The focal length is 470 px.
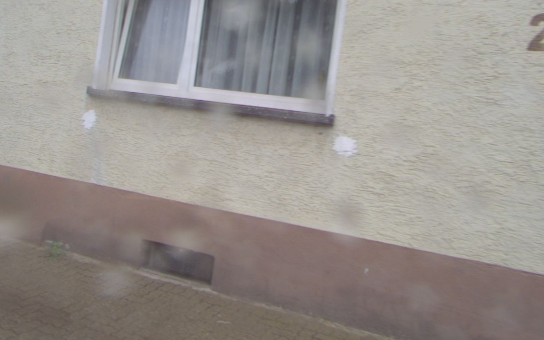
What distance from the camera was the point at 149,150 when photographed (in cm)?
452

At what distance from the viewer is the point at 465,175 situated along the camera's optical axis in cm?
363

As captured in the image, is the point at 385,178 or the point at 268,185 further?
the point at 268,185

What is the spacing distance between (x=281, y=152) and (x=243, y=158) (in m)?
0.35

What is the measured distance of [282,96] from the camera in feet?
15.0

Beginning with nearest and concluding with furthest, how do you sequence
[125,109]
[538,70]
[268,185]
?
[538,70]
[268,185]
[125,109]

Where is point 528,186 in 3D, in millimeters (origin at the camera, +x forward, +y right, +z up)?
(3494, 1879, -119)

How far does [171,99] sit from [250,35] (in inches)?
40.0

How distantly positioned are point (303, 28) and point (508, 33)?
1.86 metres

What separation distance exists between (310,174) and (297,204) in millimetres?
274

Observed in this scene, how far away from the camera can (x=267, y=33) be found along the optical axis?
4.66m

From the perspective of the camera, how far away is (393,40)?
149 inches

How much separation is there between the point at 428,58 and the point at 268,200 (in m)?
1.74

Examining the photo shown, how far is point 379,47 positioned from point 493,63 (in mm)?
867

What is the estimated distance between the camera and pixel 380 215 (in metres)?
3.84

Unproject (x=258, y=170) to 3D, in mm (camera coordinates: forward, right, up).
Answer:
(4162, -117, -5)

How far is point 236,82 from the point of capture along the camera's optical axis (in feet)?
15.6

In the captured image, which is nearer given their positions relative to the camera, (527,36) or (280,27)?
(527,36)

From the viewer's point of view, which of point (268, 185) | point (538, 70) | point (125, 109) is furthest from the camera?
point (125, 109)

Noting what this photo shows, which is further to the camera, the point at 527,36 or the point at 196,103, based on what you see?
the point at 196,103

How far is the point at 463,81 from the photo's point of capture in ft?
11.9

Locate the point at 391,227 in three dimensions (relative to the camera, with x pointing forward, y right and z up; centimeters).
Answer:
(381, 95, -44)

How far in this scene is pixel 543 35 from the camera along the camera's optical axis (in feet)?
11.4
